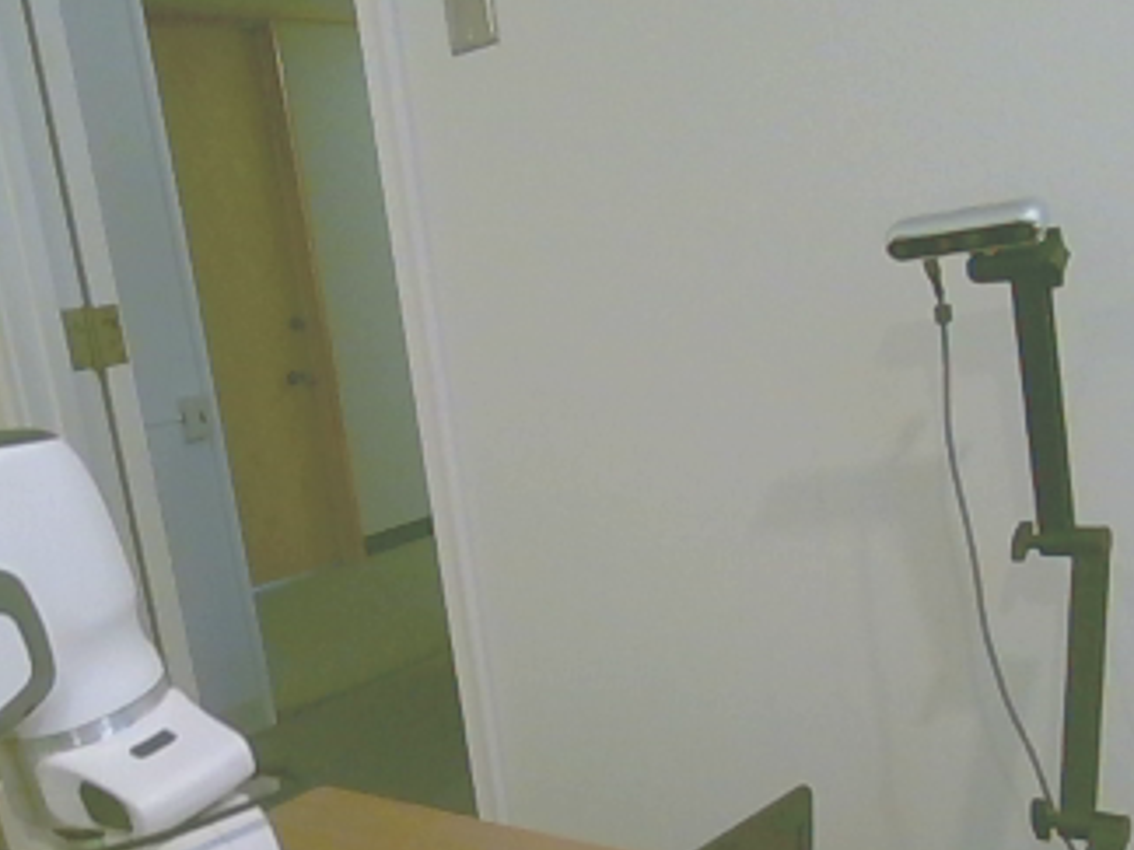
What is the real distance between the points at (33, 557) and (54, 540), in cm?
1.2
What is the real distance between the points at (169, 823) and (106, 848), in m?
0.088
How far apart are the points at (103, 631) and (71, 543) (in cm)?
4.2
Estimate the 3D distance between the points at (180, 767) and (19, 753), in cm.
7.7
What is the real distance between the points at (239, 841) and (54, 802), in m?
0.088
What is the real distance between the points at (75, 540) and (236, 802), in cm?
13.7
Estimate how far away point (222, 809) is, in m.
0.621
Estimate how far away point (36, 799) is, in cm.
63.2
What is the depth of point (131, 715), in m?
0.629
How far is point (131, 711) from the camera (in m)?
0.629
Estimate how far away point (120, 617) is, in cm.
62.5
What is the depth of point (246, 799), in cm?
62.9
